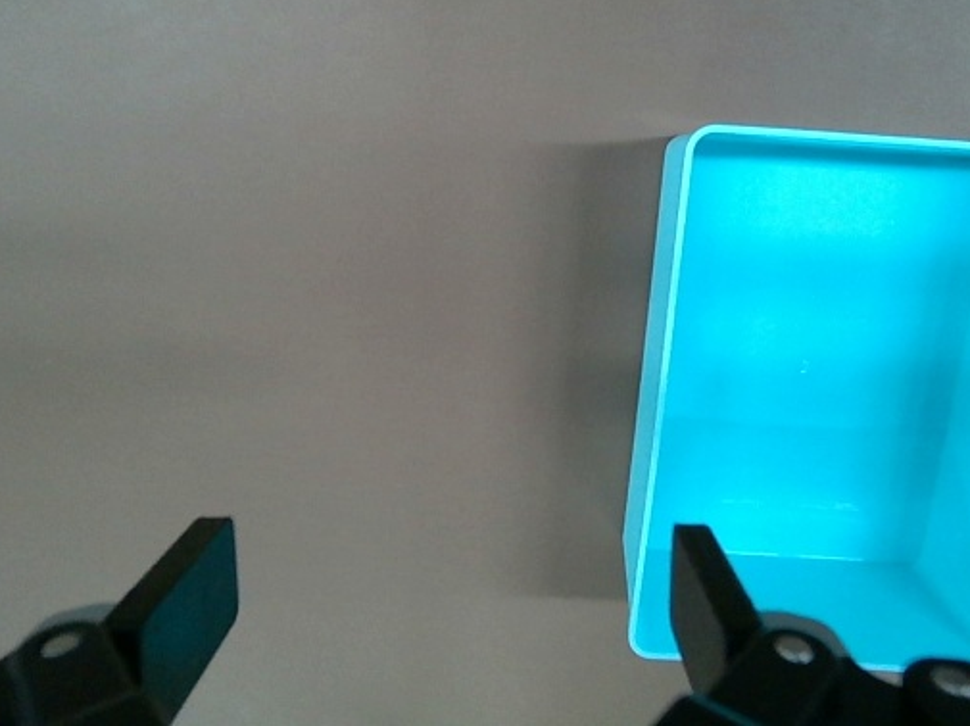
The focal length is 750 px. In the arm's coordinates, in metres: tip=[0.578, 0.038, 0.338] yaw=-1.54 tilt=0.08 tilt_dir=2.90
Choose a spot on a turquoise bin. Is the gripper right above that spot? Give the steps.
Turquoise bin: pixel (878, 321)
Where the gripper would land: (499, 259)
Gap right in the image ≈ 0.260 m
Gap up in the image ≈ -0.047 m
Image right, in the arm's axes = (cos(yaw), sin(yaw)) = (cos(-1.54), sin(-1.54)) = (0.031, -1.000)
Image up, in the arm's axes = (-sin(yaw), cos(yaw)) = (1.000, 0.031)
Move = gap right × image right + gap up × image up = 0.260 × (0.031, -1.000) + (-0.047) × (1.000, 0.031) = (-0.039, -0.261) m
New position = tip + move = (0.578, 0.038) + (-0.039, -0.261) = (0.539, -0.223) m
Length of the move = √((-0.039)² + (-0.261)²) = 0.264 m
Lined up (within 0.02 m)? 0.264 ≥ 0.02, so no
